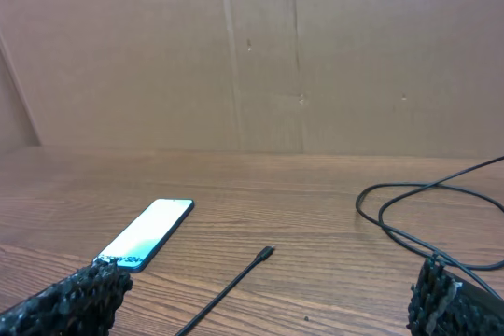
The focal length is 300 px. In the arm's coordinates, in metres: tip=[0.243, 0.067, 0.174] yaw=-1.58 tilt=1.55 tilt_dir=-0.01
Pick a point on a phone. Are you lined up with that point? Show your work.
Phone: at (133, 248)
Spot straight below the gripper: below the image
Gap right in the image ≈ -0.204 m
Gap up in the image ≈ 0.244 m
Image right, in the arm's axes = (cos(yaw), sin(yaw)) = (cos(-1.58), sin(-1.58)) = (-0.009, -1.000)
Image up, in the arm's axes = (-sin(yaw), cos(yaw)) = (1.000, -0.009)
Move = gap right × image right + gap up × image up = -0.204 × (-0.009, -1.000) + 0.244 × (1.000, -0.009) = (0.246, 0.202) m
New position = tip + move = (0.243, 0.067) + (0.246, 0.202) = (0.489, 0.269) m
Length of the move = √(0.246² + 0.202²) = 0.318 m
Lined up (within 0.02 m)? 0.318 ≥ 0.02, so no
